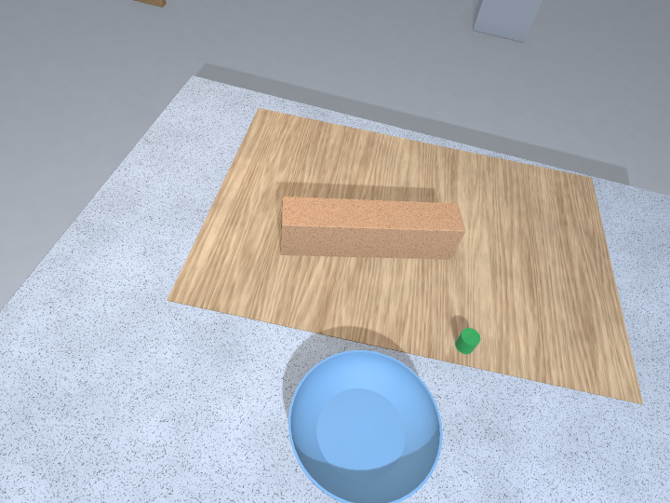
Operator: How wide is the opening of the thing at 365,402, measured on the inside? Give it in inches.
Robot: 4
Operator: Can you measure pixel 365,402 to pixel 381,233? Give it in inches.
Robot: 6
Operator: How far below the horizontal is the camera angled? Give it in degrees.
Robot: 52
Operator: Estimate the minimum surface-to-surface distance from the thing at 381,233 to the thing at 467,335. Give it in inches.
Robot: 4
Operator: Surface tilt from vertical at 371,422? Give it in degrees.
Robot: 90
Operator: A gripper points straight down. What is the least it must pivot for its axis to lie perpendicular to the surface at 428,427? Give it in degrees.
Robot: 50
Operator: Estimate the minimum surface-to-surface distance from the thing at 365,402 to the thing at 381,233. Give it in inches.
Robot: 5
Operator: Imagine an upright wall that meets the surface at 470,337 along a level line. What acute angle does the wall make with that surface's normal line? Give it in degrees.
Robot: 1
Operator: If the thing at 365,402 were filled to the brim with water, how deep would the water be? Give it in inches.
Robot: 1
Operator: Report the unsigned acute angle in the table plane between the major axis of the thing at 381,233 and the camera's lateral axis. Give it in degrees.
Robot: 3
